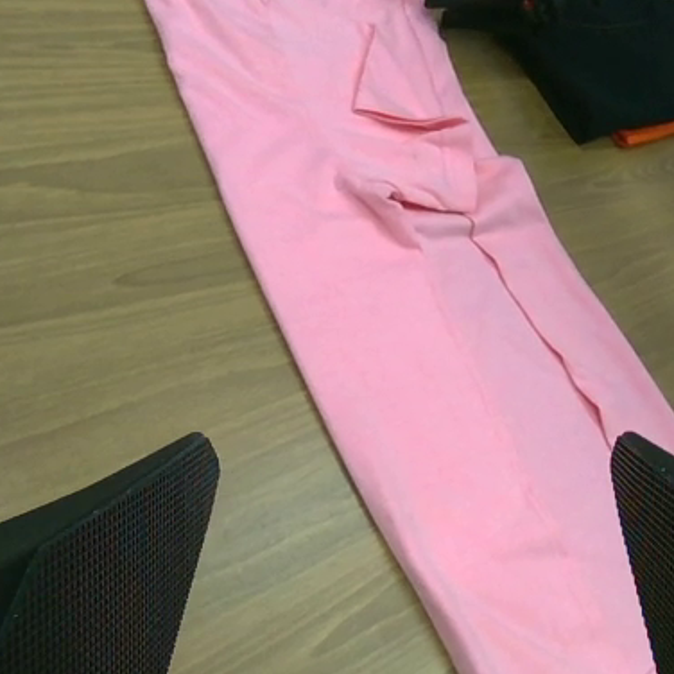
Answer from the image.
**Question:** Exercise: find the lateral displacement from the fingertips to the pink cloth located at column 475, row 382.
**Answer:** right by 3.0 centimetres

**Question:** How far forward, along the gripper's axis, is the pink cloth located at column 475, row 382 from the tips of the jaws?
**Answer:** 19.1 centimetres

